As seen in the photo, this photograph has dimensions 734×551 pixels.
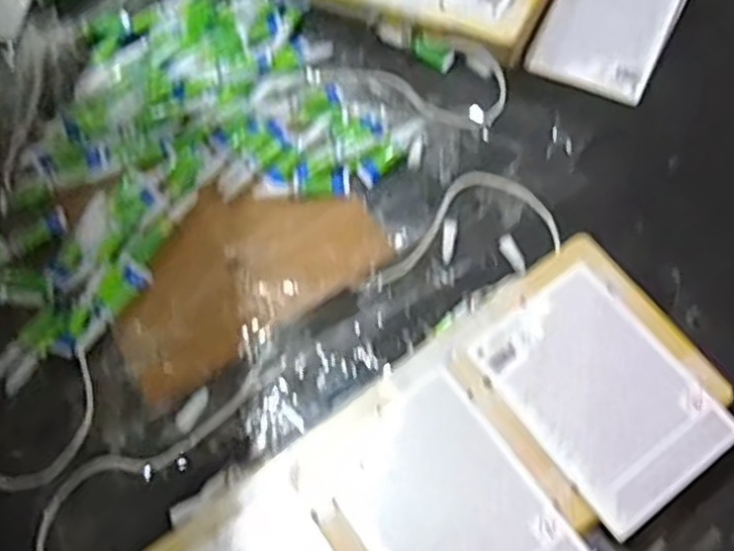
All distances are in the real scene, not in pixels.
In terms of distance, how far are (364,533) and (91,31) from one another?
574 mm

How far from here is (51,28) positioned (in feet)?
2.629

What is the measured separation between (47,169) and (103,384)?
0.215 meters

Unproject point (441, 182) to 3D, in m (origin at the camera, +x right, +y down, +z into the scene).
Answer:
(0.068, -0.084, 0.670)

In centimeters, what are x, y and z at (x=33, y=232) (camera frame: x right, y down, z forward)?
(-28.3, -3.9, 69.3)

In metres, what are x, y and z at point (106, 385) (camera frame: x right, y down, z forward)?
(-0.202, 0.086, 0.634)

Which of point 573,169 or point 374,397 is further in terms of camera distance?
point 573,169

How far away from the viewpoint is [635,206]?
0.627 m

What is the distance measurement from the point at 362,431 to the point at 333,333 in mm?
104

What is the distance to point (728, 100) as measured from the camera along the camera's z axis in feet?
2.125

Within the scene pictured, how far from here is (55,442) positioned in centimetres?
62.2

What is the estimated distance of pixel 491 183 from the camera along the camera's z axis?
0.658 metres

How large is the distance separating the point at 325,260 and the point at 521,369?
196mm

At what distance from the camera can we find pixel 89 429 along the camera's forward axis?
62.2 centimetres

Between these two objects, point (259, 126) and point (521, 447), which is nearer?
point (521, 447)

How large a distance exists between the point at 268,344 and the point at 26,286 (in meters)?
0.213

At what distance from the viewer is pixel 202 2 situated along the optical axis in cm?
77.8

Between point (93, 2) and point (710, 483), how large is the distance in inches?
29.44

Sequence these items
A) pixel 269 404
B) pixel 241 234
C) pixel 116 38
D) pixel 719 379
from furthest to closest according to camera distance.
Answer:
pixel 116 38 > pixel 241 234 > pixel 269 404 > pixel 719 379

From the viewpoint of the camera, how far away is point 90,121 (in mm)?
719

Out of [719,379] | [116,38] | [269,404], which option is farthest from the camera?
[116,38]

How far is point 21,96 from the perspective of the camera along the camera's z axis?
2.510 feet

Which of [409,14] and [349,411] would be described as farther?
[409,14]
